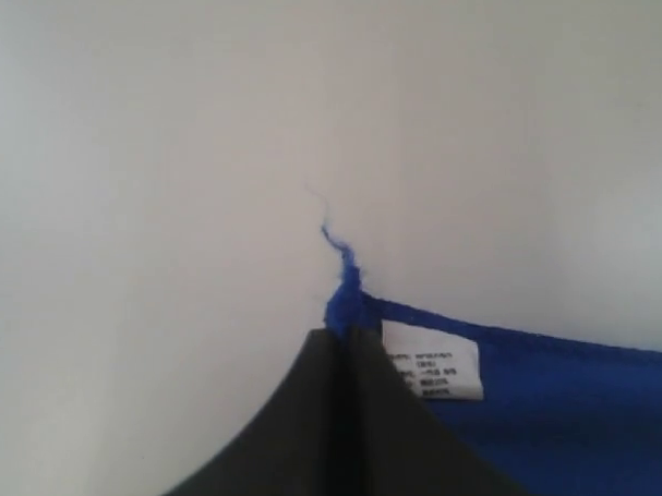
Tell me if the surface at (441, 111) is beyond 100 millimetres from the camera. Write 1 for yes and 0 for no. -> 1
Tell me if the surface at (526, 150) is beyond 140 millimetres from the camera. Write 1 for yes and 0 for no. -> 1
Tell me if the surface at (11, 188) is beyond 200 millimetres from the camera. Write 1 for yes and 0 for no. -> 0
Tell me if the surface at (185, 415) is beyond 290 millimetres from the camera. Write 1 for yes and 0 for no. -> 0
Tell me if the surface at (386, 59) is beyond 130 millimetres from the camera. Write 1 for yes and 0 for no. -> 1
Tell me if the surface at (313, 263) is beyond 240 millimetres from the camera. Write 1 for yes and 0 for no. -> 0
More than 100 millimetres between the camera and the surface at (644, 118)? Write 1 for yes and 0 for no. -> 1
